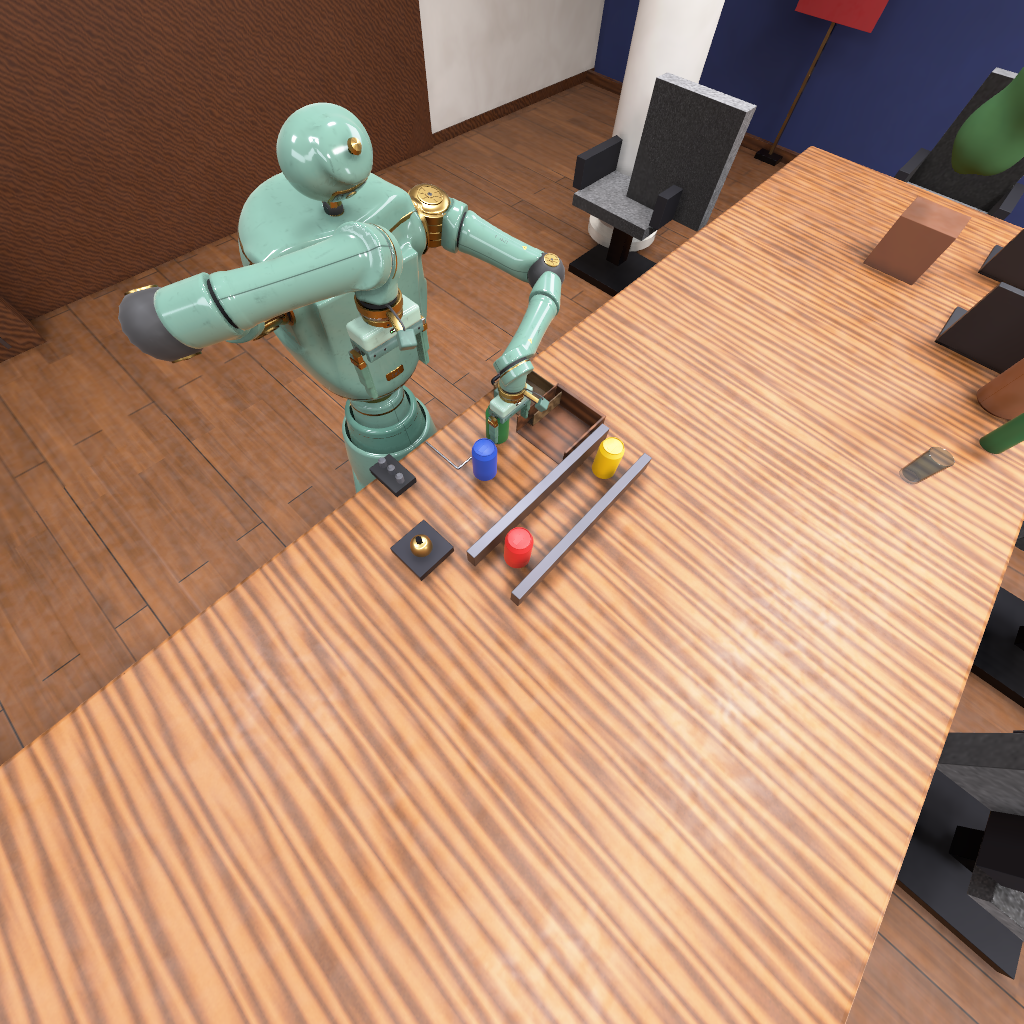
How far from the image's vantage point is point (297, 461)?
2.027 meters

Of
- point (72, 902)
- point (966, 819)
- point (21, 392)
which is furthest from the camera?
point (21, 392)

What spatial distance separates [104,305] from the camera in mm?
2466

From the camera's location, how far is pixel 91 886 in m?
0.728

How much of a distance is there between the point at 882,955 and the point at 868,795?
40.00 inches

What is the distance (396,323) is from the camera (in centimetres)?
60.5

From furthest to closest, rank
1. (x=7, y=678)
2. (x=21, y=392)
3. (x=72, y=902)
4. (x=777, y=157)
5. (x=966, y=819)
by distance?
(x=777, y=157)
(x=21, y=392)
(x=7, y=678)
(x=966, y=819)
(x=72, y=902)

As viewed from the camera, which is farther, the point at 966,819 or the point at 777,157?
the point at 777,157

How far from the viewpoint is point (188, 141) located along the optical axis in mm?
2406

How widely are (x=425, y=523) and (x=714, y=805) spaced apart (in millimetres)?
859

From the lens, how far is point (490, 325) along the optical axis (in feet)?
8.313

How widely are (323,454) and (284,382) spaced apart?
21.81 inches

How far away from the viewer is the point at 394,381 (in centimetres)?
116.8

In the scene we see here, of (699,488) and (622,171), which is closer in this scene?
(699,488)

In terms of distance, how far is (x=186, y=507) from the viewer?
1888 mm

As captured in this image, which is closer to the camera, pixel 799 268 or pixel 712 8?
pixel 799 268

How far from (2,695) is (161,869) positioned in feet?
4.752

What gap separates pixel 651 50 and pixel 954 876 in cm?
363.5

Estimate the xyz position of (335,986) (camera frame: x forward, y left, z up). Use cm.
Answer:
(68.5, 29.1, -78.1)

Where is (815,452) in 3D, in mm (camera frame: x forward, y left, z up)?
(1242, -906, 178)

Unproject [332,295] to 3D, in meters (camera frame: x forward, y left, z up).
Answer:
(0.567, 0.244, 0.295)

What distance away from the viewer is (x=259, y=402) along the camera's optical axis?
2.183 m

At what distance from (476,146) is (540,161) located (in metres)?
0.578
